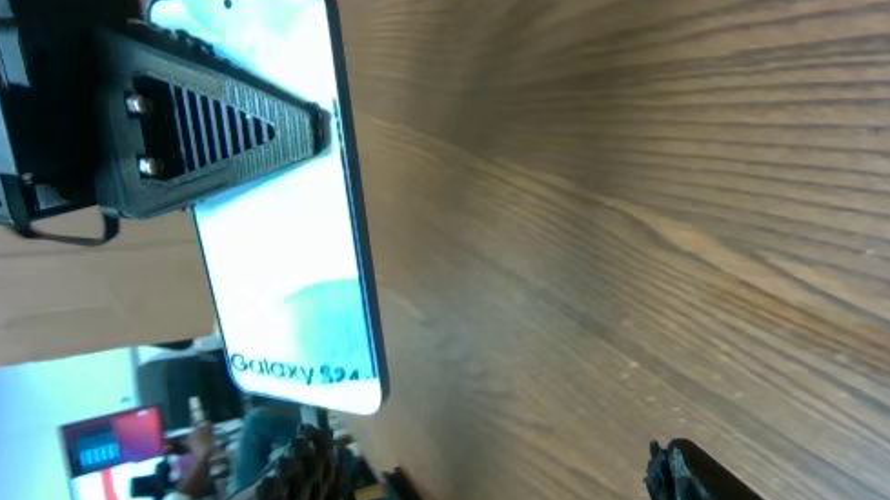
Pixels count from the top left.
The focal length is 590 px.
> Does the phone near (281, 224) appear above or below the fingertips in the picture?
above
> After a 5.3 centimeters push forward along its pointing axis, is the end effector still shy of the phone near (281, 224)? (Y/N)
Y
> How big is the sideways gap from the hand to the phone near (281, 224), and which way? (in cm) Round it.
left 8 centimeters
